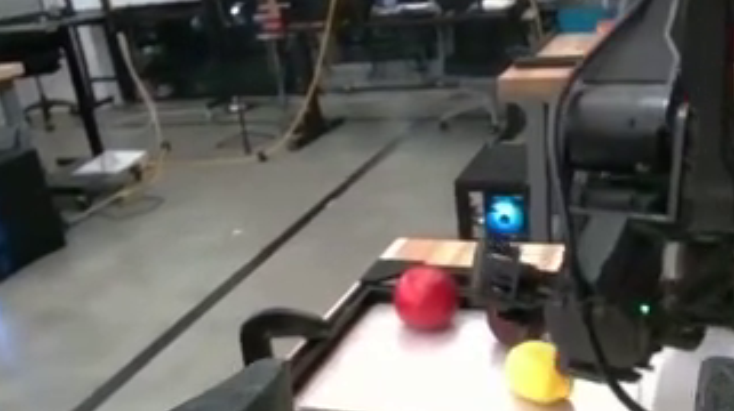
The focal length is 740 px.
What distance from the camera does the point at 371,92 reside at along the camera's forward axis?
519.8 cm

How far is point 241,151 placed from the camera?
15.426ft

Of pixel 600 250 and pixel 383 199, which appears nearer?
pixel 600 250

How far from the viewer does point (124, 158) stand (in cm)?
418.9

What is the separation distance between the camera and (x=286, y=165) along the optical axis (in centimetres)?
434.4

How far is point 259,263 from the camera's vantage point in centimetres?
304.0

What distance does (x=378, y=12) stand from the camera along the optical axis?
12.766 feet

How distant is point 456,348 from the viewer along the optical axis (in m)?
0.73

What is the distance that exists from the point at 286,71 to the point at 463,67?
1451 millimetres

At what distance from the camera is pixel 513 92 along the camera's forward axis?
1998 mm

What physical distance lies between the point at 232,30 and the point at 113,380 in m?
3.08

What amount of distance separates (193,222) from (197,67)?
1.83m

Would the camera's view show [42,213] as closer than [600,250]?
No

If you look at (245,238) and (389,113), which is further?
(389,113)

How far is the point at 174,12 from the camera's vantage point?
4892 millimetres

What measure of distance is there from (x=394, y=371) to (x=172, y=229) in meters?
3.03

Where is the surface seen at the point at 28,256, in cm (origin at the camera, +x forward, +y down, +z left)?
(337.1, 23.3, 148.4)

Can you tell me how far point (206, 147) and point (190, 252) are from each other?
1.72 m

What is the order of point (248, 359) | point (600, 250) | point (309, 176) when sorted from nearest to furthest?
point (600, 250) → point (248, 359) → point (309, 176)

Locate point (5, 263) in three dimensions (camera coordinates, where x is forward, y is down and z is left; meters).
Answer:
(3.251, 0.254, 1.527)

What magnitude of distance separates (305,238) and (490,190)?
1.18m

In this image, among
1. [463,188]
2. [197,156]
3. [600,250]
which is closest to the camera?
[600,250]

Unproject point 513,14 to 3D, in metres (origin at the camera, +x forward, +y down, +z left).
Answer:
(3.568, -0.905, -0.704)
